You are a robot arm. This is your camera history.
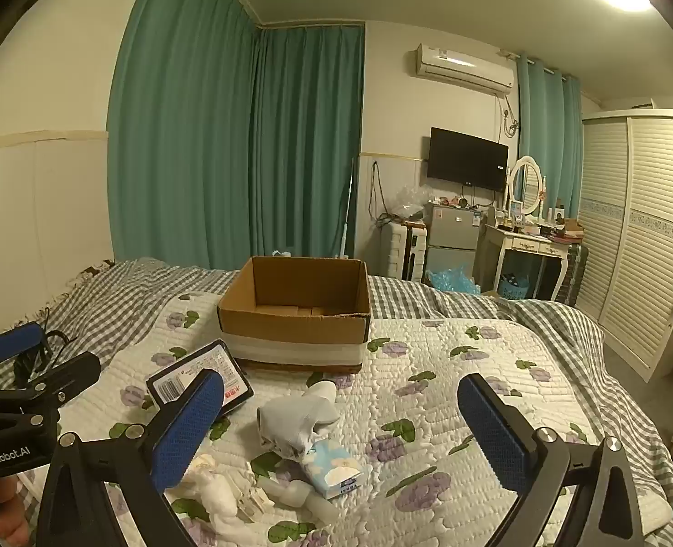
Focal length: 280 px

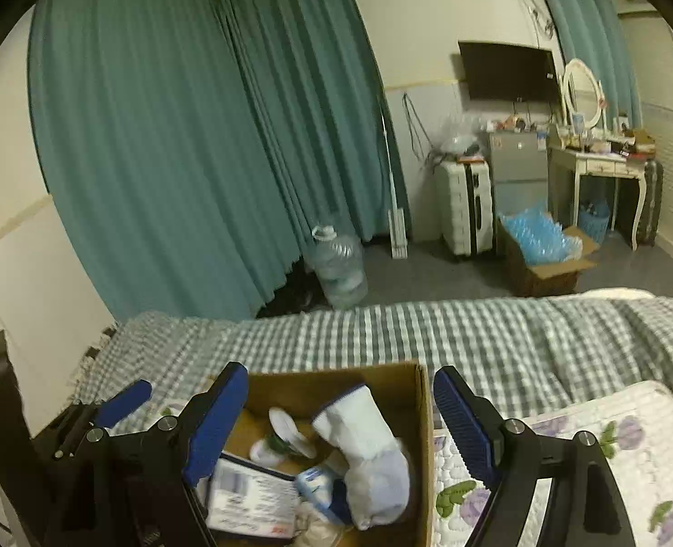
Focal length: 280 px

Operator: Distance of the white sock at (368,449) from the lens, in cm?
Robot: About 18.8 cm
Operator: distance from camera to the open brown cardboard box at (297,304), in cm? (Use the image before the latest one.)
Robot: About 56.9 cm
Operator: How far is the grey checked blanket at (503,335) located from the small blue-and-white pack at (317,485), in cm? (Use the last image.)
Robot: About 29.9 cm
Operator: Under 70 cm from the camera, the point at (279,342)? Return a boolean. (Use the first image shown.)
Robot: True
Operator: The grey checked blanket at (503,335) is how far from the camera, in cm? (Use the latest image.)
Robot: About 33.0 cm
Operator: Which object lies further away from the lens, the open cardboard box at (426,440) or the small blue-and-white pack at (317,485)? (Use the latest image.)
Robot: The small blue-and-white pack
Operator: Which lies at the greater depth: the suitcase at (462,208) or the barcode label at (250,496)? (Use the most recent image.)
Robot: The suitcase
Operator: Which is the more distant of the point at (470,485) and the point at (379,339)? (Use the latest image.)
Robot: The point at (379,339)
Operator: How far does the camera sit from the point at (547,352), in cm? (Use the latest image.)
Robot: About 28.4 cm
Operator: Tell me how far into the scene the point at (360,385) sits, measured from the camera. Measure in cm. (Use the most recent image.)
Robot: About 24.0 cm
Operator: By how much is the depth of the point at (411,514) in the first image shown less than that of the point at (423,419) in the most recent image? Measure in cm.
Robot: 5.8 cm
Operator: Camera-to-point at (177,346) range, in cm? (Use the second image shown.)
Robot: About 51.6 cm
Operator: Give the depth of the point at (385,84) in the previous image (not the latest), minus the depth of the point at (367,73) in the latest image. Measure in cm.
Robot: 37.6 cm
